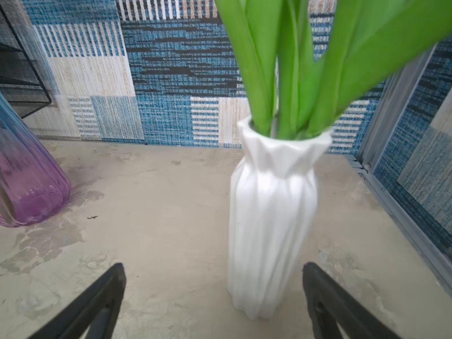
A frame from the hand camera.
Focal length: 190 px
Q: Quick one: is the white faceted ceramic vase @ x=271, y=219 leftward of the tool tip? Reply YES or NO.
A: NO
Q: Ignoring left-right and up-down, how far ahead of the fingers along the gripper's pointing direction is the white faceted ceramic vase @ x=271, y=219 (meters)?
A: 0.023 m
